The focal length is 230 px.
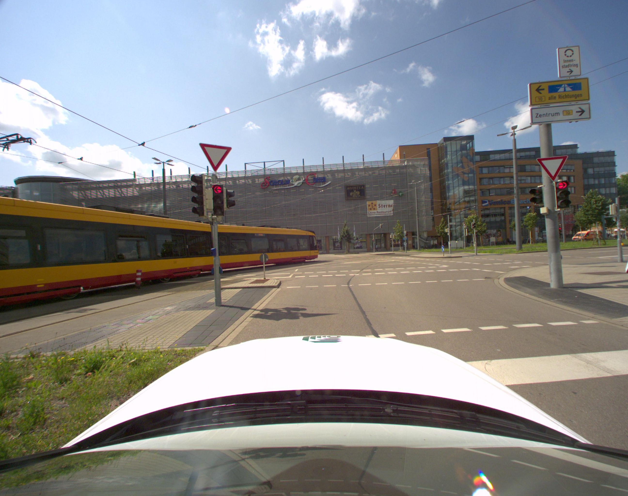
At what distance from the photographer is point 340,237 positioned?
197 ft

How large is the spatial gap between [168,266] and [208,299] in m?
6.61

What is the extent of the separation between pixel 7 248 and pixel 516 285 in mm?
17840

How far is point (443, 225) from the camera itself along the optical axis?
53.2 meters

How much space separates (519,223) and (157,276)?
30834mm

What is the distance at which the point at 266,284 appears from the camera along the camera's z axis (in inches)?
362

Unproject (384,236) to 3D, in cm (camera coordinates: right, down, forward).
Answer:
(1786, -282, 6392)

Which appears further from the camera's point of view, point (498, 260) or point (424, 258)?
point (424, 258)

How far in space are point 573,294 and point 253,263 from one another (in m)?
16.7

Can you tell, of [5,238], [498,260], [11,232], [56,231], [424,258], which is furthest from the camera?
[424,258]

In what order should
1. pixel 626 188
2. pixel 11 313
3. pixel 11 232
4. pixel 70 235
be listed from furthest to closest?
pixel 626 188
pixel 70 235
pixel 11 232
pixel 11 313

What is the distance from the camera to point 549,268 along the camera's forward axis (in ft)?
37.8

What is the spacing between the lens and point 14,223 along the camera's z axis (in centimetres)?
705

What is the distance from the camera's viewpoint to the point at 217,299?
23.2ft

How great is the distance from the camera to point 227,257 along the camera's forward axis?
16.3 meters

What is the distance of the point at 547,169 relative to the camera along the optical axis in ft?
23.5

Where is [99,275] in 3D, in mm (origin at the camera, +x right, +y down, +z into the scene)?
(-8404, 1097, 9028)

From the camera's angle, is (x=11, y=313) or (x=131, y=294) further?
(x=131, y=294)

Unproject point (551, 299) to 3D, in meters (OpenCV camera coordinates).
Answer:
(5.87, 1.32, 5.93)

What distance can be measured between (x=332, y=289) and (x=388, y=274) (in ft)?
15.2

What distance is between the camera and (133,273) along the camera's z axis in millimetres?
10219

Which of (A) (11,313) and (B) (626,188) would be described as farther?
(B) (626,188)

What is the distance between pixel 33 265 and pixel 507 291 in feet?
48.3
